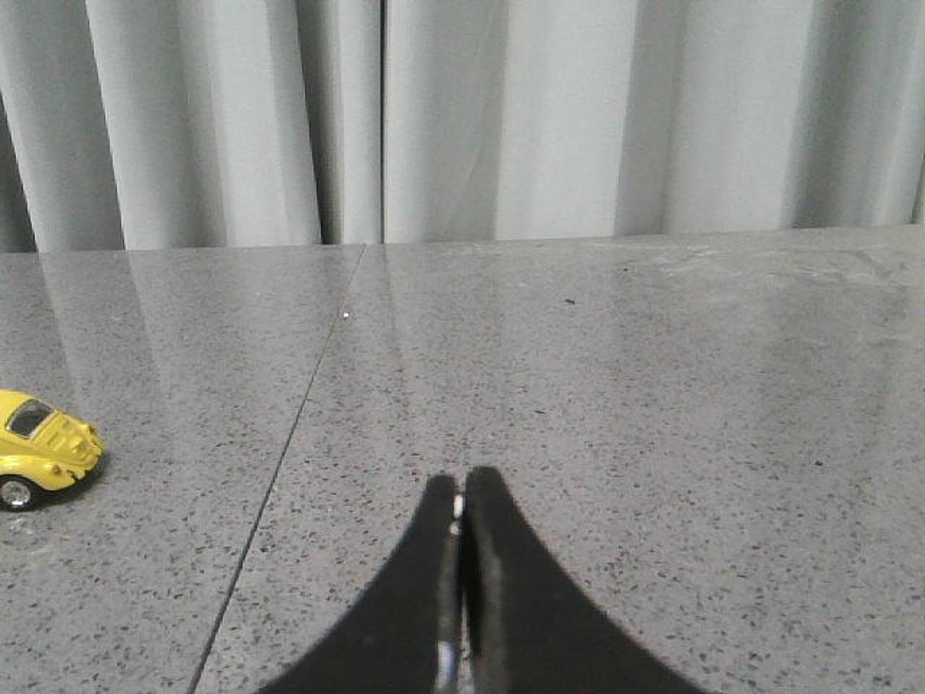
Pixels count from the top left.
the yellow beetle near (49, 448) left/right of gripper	left
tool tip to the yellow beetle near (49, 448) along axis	16.2 cm
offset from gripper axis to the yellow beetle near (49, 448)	17.3 cm to the left; 7.9 cm down
